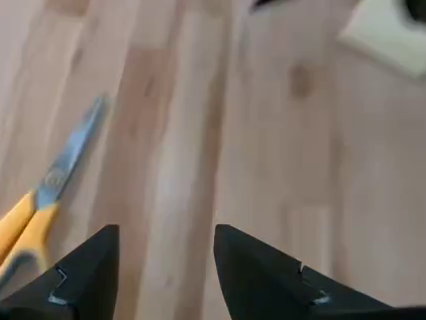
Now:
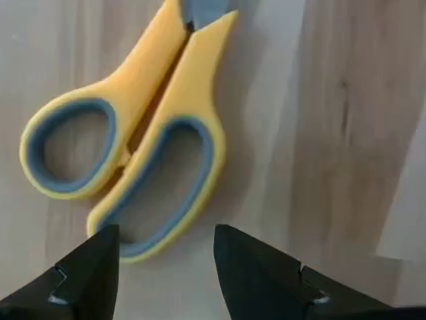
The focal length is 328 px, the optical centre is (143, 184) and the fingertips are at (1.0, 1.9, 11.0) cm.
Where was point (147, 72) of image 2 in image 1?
[10, 228]
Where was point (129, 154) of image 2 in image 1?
out of view
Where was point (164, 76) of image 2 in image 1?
[19, 231]
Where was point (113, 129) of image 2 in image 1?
out of view
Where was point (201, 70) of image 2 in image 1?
[37, 229]
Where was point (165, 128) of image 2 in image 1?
[16, 257]
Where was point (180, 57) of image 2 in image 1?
[28, 222]
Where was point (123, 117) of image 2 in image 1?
out of view
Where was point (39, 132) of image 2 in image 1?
out of view
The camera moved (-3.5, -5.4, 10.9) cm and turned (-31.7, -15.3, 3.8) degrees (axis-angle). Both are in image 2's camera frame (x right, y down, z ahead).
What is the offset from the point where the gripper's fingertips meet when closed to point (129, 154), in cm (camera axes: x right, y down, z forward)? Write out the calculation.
Match in image 1: out of view, so can't triangulate
Depth ≈ 12.7 cm
Right of the camera = (x - centre x) × depth / focal length = (129 - 143) × 12.7 / 328 = -0.5 cm
Down from the camera = (y - centre y) × depth / focal length = (154 - 184) × 12.7 / 328 = -1.2 cm
Offset = (right, down, depth) - fingertips = (-0.5, -1.2, 12.7) - (1.0, 1.9, 11.0) = (-1.5, -3.1, 1.7) cm
Between the fingers? no
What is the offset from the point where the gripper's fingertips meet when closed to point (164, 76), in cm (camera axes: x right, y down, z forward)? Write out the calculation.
Match in image 1: (19, 231)
Lens distortion: small
Without the rotation = (19, 231) rotated by (31.7, 15.3, -3.8) degrees = (106, 49)
Shift in x = 106 - 164 = -58 px
Pixels from centre = 106 - 143 = -37 px
Depth = (focal length × move right - pixels from centre × move ahead) / shift = (328 × (-3.5) - (-37) × 10.9) / (-58) = (-1148 - (-403.3)) / (-58) = -744.7 / (-58) = 12.8 cm
Right of the camera = (x - centre x) × depth / focal length = (164 - 143) × 12.8 / 328 = 0.8 cm
Down from the camera = (y - centre y) × depth / focal length = (76 - 184) × 12.8 / 328 = -4.2 cm
Offset = (right, down, depth) - fingertips = (0.8, -4.2, 12.8) - (1.0, 1.9, 11.0) = (-0.2, -6.1, 1.8) cm
Between the fingers? no
